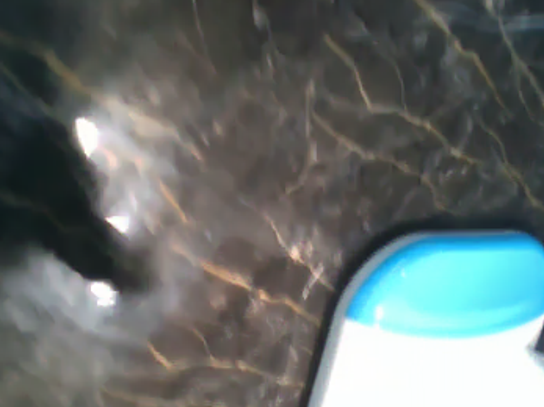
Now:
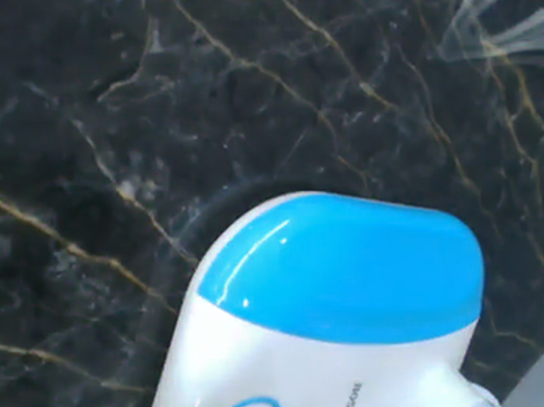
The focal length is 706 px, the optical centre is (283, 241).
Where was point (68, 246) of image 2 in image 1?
[259, 296]
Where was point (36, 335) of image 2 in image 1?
[239, 354]
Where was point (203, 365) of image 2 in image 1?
[350, 366]
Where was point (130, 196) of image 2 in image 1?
[297, 257]
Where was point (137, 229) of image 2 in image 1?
[300, 277]
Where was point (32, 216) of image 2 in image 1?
[239, 280]
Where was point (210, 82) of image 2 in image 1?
[348, 173]
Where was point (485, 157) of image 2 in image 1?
out of view
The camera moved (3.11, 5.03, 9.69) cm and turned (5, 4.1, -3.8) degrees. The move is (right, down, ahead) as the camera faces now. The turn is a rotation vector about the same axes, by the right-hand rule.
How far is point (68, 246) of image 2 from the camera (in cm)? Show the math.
In image 1: (259, 296)
Lens distortion: small
Corrected for the turn = (259, 296) rotated by (-5, -4.1, 3.8) degrees = (202, 356)
Shift in x = 202 - 68 = 134 px
Pixels from centre = 202 - 283 = -81 px
Depth = (focal length * move right - pixels from centre * move ahead) / shift = (706 * 3.11 - (-81) * 9.69) / 134 = (2195.66 - (-784.89)) / 134 = 2980.55 / 134 = 22.2 cm
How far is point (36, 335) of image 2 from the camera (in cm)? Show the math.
In image 1: (239, 354)
Lens distortion: small
Corrected for the turn = (239, 354) rotated by (-5, -4.1, 3.8) degrees = (177, 414)
Shift in x = 177 - 36 = 141 px
Pixels from centre = 177 - 283 = -106 px
Depth = (focal length * move right - pixels from centre * move ahead) / shift = (706 * 3.11 - (-106) * 9.69) / 141 = (2195.66 - (-1027.14)) / 141 = 3222.8 / 141 = 22.9 cm
